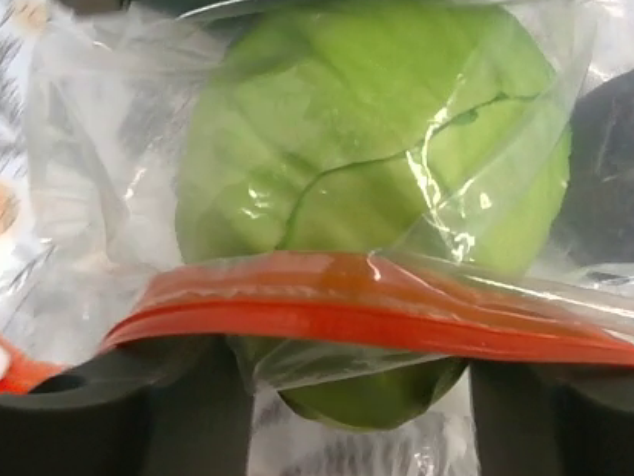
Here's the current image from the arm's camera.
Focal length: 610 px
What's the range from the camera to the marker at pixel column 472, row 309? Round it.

I can't see the marker here.

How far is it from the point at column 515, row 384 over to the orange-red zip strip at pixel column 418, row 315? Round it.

Taking depth into account, the point at column 515, row 384 and the orange-red zip strip at pixel column 418, row 315 are 2 cm apart.

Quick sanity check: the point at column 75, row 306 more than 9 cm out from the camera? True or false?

true

